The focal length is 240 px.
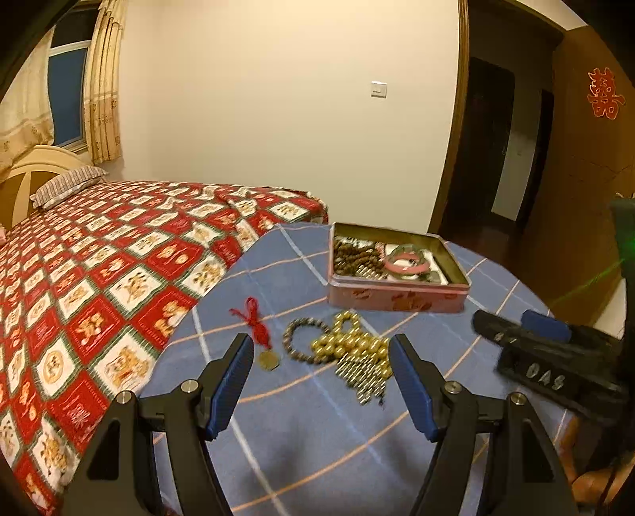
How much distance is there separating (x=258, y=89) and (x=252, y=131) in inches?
12.32

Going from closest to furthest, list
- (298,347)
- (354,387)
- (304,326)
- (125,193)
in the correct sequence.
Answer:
(354,387)
(298,347)
(304,326)
(125,193)

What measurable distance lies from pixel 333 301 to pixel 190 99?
81.44 inches

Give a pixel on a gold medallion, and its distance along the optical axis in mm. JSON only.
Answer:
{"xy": [270, 360], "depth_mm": 237}

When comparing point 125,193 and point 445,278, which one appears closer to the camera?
point 445,278

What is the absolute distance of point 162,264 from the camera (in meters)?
0.346

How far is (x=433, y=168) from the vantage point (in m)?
1.231

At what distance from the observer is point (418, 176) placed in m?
1.291

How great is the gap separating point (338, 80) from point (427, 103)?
20.95 inches

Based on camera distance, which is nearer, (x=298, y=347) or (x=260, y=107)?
(x=298, y=347)

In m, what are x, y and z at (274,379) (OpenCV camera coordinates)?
(-0.044, 0.103, 0.219)

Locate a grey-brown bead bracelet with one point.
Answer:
(304, 343)

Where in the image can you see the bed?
[99,270]

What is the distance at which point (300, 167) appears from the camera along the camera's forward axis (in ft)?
4.872

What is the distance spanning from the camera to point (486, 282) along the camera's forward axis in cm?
37.0

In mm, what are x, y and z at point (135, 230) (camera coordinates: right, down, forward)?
(-444, -105, 459)

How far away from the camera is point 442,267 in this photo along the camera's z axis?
386mm

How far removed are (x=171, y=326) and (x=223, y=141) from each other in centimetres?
171.0

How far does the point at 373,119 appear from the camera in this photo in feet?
3.898

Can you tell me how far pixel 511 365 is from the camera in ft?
0.293
